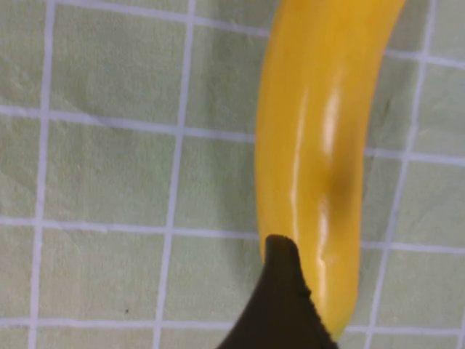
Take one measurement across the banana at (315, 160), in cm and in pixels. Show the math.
Physical span ≈ 3.8 cm
Edge pixels: (255, 151), (361, 168)
Span in pixels = √((361 − 255)² + (168 − 151)²) = 107 px
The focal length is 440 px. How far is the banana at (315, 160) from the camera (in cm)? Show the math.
Distance = focal length × physical span / span in pixels = 440 × 3.8 / 107 = 15.6 cm
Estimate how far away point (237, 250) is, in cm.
19.0
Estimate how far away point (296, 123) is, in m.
0.144
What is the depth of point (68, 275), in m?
0.180
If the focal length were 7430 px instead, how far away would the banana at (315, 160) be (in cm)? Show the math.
Distance = focal length × physical span / span in pixels = 7430 × 3.8 / 107 = 263.9 cm
